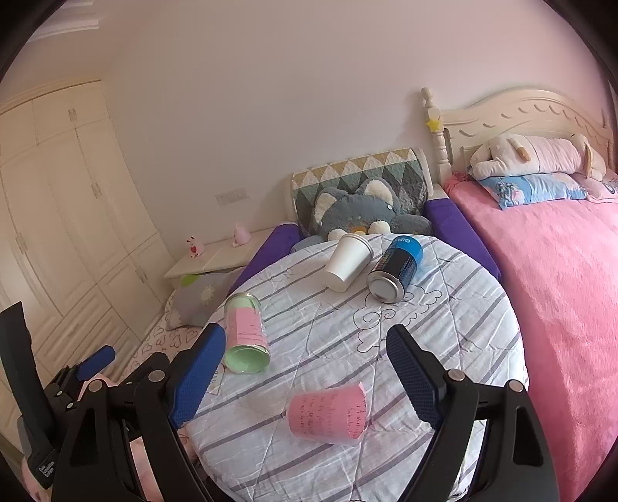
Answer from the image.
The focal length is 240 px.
In a depth image where larger numbers mean farther from the camera, which would have the larger value, the grey plush toy or the white paper cup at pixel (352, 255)?
Answer:
The grey plush toy.
By the rule that equal-sized things look smaller with distance, which of two equal-sized objects at these positions would seem largest, the grey plush toy or the white paper cup?
Answer:
The white paper cup.
